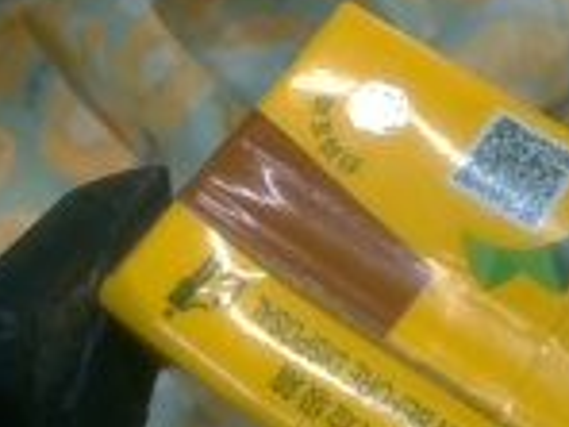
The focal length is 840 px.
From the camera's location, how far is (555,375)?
6.6 cm

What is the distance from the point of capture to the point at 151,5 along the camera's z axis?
0.313m

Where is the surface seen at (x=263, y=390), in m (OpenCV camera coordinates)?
(-0.001, 0.014, 0.069)

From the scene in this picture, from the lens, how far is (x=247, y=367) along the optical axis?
0.230 feet

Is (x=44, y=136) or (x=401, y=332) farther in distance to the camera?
(x=44, y=136)

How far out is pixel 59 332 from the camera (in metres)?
0.072

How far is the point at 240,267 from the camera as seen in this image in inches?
2.89

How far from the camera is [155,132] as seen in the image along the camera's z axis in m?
0.303

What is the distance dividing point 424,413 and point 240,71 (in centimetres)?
29.9

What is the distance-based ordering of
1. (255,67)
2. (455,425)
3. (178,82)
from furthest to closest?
(255,67), (178,82), (455,425)

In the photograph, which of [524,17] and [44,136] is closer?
[524,17]

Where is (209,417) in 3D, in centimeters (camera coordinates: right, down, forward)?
(-2.3, 6.7, 28.6)

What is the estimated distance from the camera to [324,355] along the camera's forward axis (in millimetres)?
69

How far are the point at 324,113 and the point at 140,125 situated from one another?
24.2cm

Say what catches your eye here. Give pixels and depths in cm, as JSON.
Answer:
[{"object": "yellow carton pack", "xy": [509, 332], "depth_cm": 6.8}]

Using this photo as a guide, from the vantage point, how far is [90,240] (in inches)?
3.15

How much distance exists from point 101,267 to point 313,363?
22 mm
